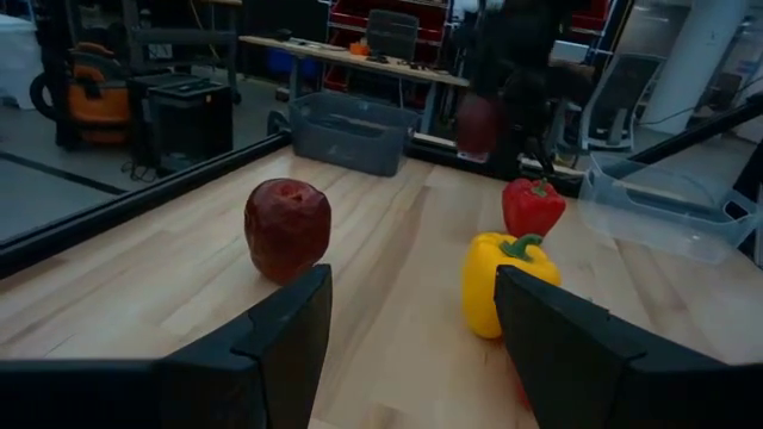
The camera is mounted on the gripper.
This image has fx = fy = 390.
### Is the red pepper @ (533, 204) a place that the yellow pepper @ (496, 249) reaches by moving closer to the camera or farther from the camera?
farther

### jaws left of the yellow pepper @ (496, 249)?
yep

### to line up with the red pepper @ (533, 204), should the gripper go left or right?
right

